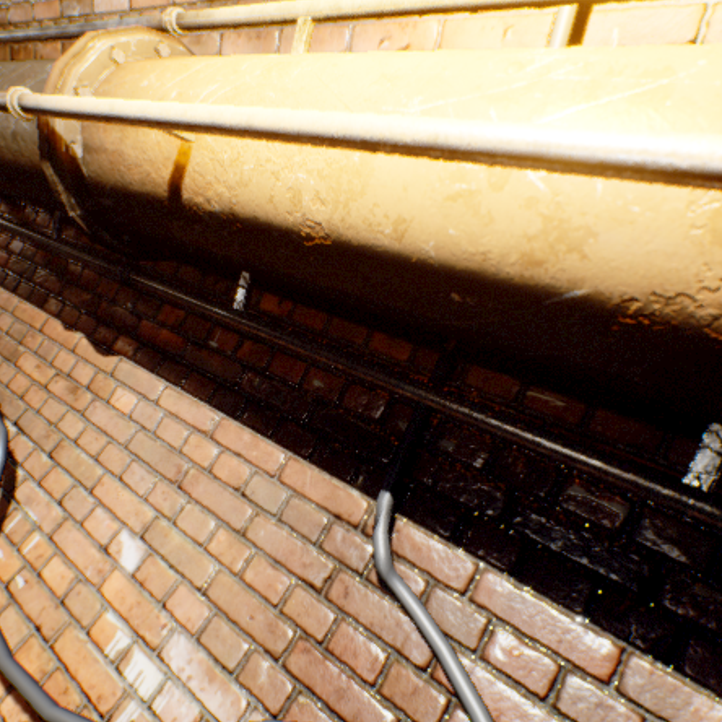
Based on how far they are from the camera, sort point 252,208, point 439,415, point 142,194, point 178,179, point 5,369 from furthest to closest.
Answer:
point 5,369 > point 439,415 > point 142,194 > point 178,179 > point 252,208

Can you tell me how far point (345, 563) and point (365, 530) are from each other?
0.10 meters

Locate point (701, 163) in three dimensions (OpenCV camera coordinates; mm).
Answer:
(288, -167, 470)

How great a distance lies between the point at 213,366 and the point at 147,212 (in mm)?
669

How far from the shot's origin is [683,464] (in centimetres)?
110

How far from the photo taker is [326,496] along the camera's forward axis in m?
1.42

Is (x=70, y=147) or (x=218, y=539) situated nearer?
(x=70, y=147)

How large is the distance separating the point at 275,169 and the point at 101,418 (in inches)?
54.9

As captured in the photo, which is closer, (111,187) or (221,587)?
(111,187)

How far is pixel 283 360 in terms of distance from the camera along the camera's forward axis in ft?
5.47

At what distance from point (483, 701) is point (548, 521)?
400 millimetres

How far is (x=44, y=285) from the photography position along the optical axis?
2.47m

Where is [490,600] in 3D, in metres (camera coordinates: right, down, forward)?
(0.29, 0.54, 1.16)

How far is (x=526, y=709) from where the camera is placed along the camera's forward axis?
1.04 meters

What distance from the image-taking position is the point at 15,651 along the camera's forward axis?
1.42 metres

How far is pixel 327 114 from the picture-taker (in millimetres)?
699

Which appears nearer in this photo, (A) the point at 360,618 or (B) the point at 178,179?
(B) the point at 178,179

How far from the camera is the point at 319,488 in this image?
1441 millimetres

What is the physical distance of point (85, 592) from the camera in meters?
1.49

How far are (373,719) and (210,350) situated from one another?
123 cm

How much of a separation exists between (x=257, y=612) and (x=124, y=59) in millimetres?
1451

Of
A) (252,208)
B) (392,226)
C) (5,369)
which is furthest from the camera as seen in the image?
(5,369)

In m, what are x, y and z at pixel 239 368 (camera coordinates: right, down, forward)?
(-0.42, 0.03, 1.74)
